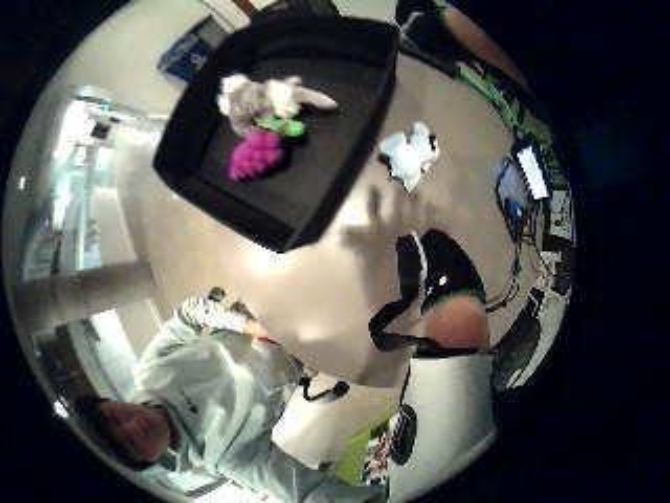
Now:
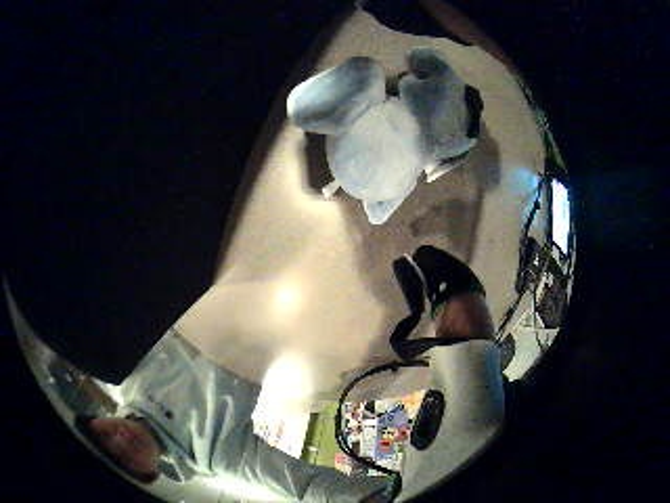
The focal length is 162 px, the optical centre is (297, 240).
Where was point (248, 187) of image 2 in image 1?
[353, 174]
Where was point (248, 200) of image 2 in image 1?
[352, 180]
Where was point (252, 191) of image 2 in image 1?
[355, 176]
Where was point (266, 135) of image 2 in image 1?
[362, 152]
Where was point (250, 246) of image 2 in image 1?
[351, 204]
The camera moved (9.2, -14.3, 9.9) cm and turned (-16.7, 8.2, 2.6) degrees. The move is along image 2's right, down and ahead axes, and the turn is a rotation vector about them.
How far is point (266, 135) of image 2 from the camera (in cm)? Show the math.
Same point in image 1: (362, 152)
Lens distortion: too large to triangulate
Estimated depth ≈ 10.3 cm
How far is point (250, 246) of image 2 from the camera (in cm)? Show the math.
Same point in image 1: (351, 204)
Lens distortion: small
With the camera's turn undone = (351, 204) rotated by (16.7, -8.2, -2.6) degrees = (328, 150)
Parallax in y = 150 − 246 = -96 px
Pixels from centre = 150 − 240 = -90 px
Depth = (focal length × move down − pixels from centre × move ahead) ÷ parallax = (162 × (-14.3) − (-90) × 9.9) ÷ (-96) = (-2316.6 − (-891)) ÷ (-96) = -1425.6 ÷ (-96) = 14.8 cm
